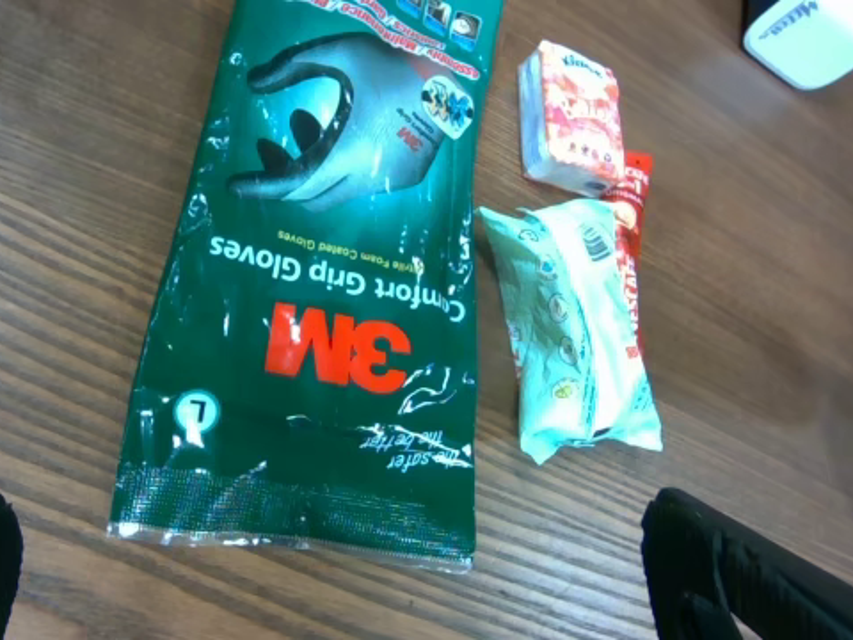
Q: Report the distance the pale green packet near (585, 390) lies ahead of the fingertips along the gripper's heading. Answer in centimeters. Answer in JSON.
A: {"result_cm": 13.6}
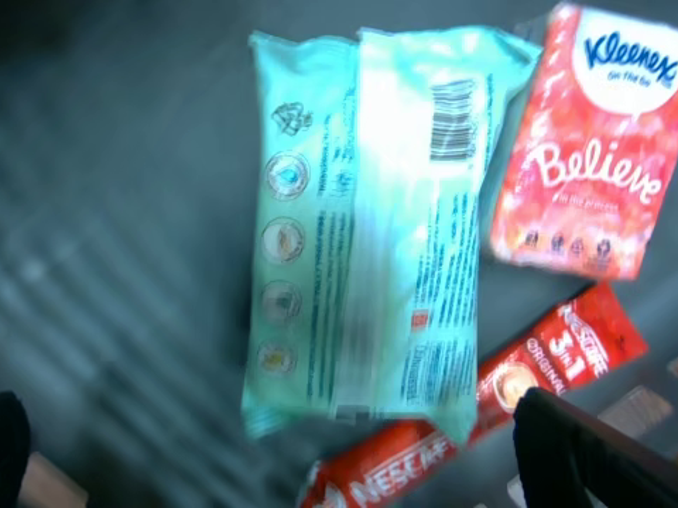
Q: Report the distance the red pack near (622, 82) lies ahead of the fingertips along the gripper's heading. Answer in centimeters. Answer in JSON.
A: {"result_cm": 6.7}
